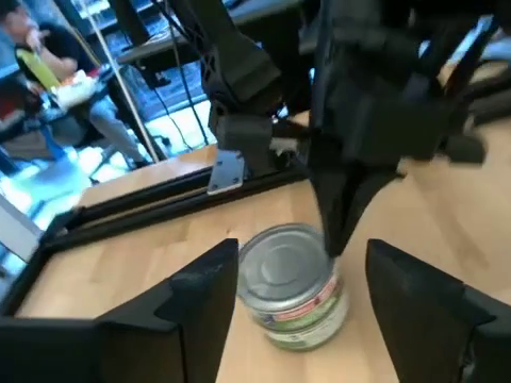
How long is the silver-lidded can near (291, 286) in reality, in inches?
=> 4 inches.
would the silver-lidded can near (291, 286) be more than 2 inches across
(Y/N)
=> Y.
